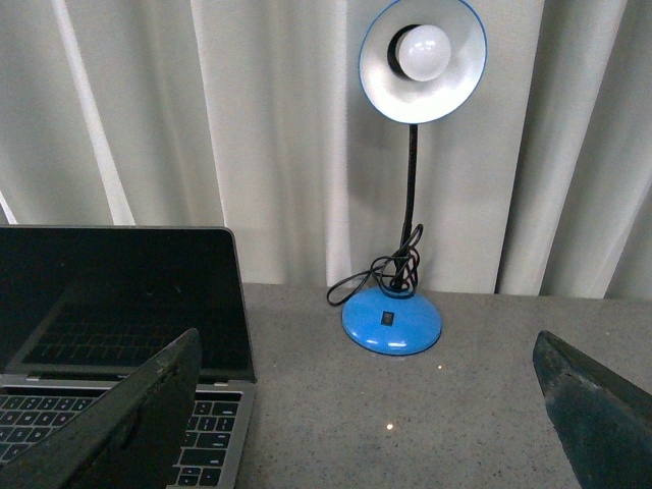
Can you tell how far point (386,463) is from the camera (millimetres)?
Roughly 390 mm.
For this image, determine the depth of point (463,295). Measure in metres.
Roughly 0.626 m.
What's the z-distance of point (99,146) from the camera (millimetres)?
Roughly 544 mm.
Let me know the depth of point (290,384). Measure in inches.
Roughly 18.6 in.
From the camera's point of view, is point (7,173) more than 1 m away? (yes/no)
No.
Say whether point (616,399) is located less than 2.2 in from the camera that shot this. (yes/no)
No.
